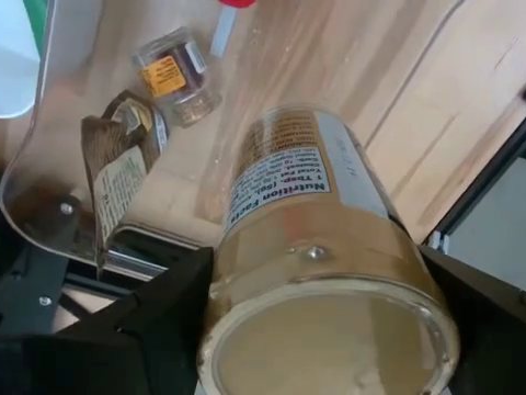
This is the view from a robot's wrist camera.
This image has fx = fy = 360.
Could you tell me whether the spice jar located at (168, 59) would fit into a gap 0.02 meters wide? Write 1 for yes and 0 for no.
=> 0
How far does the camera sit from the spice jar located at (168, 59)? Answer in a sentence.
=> It's about 0.207 meters away.
